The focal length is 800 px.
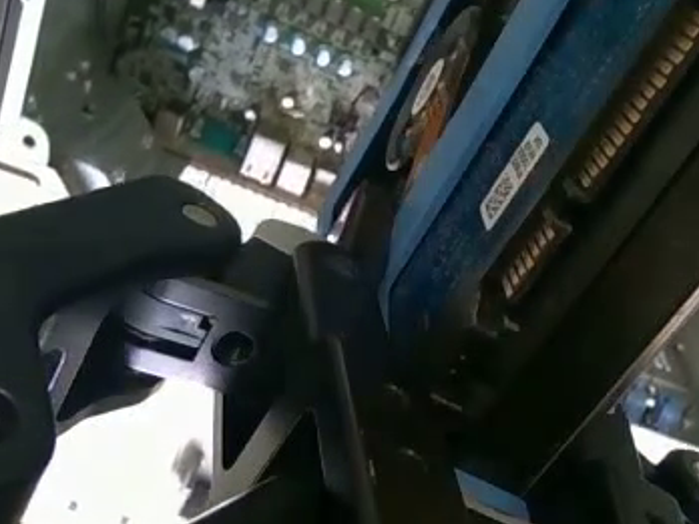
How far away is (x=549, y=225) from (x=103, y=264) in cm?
5.4

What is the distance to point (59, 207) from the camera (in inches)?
3.95

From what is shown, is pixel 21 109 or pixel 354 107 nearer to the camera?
pixel 21 109

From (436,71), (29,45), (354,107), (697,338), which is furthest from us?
(354,107)

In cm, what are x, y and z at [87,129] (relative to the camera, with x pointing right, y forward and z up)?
(-11.2, 35.3, 5.7)

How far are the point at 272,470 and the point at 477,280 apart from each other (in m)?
0.04

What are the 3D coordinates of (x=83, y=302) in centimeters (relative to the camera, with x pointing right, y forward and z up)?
(-3.0, 9.2, -0.5)

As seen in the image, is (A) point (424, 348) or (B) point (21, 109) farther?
(B) point (21, 109)

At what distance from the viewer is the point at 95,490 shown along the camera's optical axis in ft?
2.03

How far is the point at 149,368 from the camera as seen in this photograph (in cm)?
10.7

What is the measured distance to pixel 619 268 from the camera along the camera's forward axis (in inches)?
3.74

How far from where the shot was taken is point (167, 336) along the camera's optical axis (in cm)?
10.7

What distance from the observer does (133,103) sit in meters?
0.41

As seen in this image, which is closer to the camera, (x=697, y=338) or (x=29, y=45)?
(x=29, y=45)

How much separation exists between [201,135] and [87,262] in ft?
1.16

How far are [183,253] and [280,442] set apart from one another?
0.089 ft

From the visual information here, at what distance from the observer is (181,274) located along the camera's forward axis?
0.10 m

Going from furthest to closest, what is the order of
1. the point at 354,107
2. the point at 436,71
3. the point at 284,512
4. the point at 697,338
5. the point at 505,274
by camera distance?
the point at 354,107, the point at 697,338, the point at 436,71, the point at 505,274, the point at 284,512

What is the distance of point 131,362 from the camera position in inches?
4.19

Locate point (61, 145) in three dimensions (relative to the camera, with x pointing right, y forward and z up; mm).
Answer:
(-112, 322, 45)

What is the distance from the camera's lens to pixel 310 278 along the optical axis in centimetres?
11.1

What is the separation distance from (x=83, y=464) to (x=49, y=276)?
56.3 cm
